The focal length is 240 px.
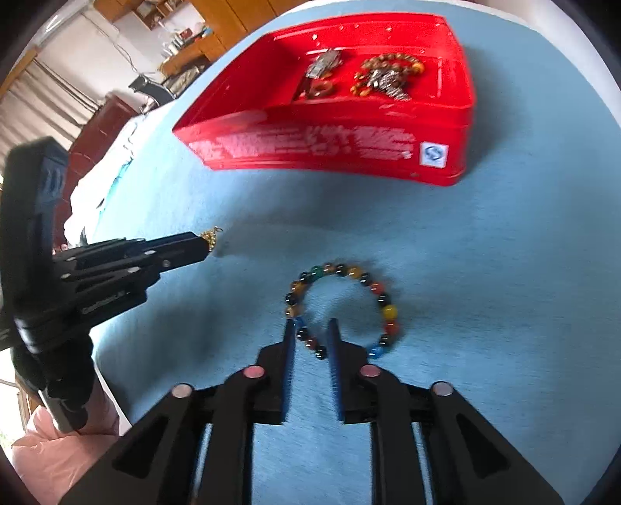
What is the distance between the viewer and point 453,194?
139mm

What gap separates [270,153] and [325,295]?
0.12 m

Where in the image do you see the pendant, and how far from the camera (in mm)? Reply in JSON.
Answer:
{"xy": [212, 235], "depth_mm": 177}

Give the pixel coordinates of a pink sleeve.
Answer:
(58, 458)

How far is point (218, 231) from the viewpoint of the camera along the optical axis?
0.20 m

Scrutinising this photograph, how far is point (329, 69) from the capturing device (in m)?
0.23

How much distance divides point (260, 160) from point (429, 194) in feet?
0.46

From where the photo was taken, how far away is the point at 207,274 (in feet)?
0.62

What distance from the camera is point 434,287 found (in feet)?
0.41

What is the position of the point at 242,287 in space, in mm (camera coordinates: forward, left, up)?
(172, 50, -19)

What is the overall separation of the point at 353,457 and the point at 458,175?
193 millimetres

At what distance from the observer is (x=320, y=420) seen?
12.0 cm

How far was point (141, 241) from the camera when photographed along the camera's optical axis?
0.15m

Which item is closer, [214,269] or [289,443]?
[289,443]

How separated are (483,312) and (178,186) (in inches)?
12.77

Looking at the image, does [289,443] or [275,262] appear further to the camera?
[275,262]

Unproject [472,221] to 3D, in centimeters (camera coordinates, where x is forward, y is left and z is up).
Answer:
(12.8, -10.6, 2.6)

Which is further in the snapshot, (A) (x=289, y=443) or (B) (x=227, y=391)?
(A) (x=289, y=443)

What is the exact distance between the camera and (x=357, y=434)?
110 millimetres
